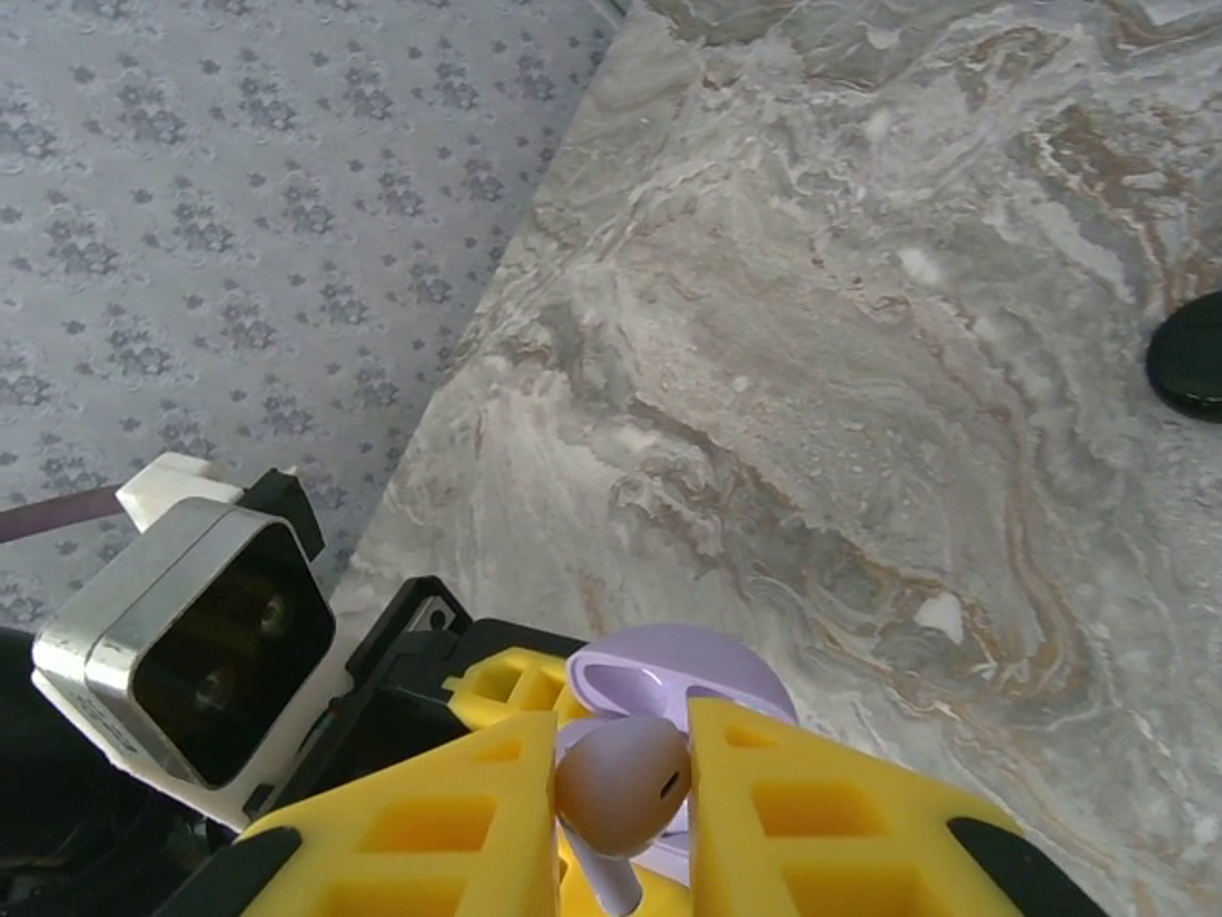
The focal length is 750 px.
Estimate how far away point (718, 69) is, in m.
0.57
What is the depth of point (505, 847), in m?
0.06
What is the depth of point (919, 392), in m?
0.35
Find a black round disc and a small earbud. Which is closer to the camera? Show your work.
Black round disc: at (1186, 344), depth ≈ 26.4 cm
Small earbud: at (625, 774), depth ≈ 8.0 cm
Depths: 8.0 < 26.4
Closer: small earbud
